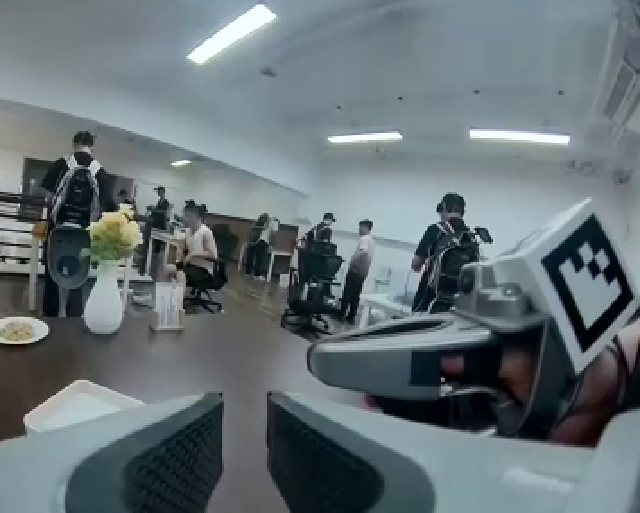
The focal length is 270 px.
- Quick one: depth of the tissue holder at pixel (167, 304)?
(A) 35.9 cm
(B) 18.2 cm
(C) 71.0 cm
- C
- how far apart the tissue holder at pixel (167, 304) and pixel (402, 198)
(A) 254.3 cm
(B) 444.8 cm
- B
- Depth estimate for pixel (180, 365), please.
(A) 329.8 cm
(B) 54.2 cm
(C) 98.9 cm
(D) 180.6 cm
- B
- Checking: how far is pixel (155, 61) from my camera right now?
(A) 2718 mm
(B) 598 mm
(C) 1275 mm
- A
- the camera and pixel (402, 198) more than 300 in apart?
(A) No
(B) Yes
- A
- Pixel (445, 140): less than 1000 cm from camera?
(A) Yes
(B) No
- A
